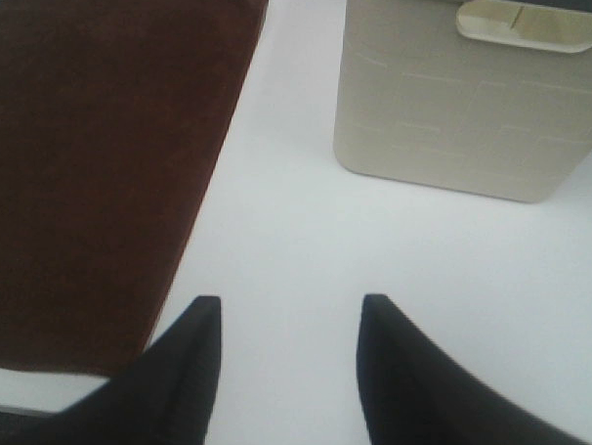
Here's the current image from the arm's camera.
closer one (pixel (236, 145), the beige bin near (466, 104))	the beige bin near (466, 104)
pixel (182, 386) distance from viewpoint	80 mm
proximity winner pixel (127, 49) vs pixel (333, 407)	pixel (333, 407)
